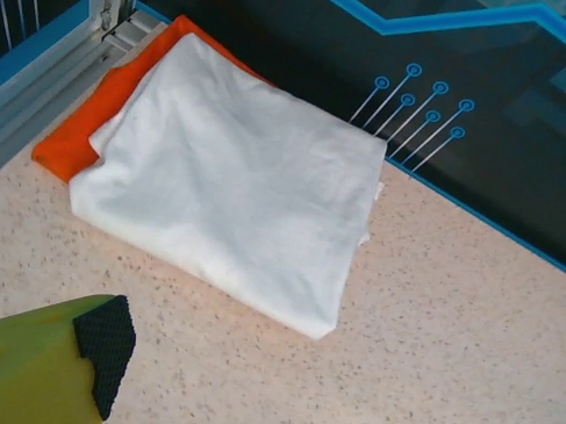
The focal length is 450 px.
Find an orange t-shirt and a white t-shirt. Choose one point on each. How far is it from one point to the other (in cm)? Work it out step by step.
Orange t-shirt: pixel (81, 138), depth: about 39.9 cm
White t-shirt: pixel (233, 191), depth: about 41.5 cm
Gap in the image plane: about 14.0 cm
Depth gap = 41.5 - 39.9 = 1.6 cm
Distance = sqrt(gap in the image plane^2 + depth gap^2) = sqrt(14.0^2 + 1.6^2) = 14.1 cm
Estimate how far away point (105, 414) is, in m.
0.09
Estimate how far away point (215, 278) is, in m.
0.38
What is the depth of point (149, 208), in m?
0.38
